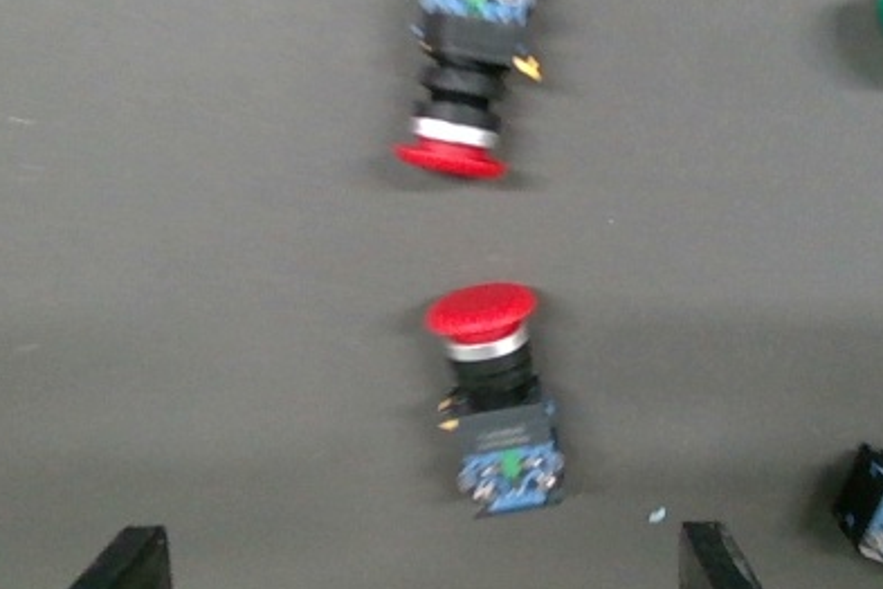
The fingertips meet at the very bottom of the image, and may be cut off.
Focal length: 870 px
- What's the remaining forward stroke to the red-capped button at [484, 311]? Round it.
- 0.14 metres.
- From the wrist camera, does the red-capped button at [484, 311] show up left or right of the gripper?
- Right.
